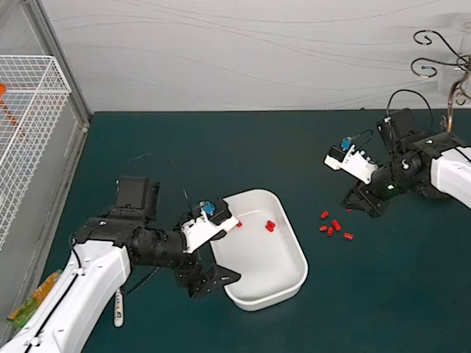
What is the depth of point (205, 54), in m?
1.12
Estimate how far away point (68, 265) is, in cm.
54.3
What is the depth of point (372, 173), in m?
0.83
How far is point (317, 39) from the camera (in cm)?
112.5
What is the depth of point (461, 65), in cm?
88.7
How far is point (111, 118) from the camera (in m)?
1.24
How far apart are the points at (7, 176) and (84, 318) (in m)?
0.27
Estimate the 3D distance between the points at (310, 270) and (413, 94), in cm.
38.1
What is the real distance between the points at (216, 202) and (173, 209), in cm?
7.3
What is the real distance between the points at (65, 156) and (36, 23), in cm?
34.4
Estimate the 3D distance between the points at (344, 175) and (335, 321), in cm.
29.2
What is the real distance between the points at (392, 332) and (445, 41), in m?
0.59
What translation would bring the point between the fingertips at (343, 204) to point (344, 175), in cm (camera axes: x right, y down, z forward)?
-0.7, -6.2, -7.7
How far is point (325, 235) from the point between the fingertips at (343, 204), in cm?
12.3
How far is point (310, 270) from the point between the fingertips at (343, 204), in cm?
14.4
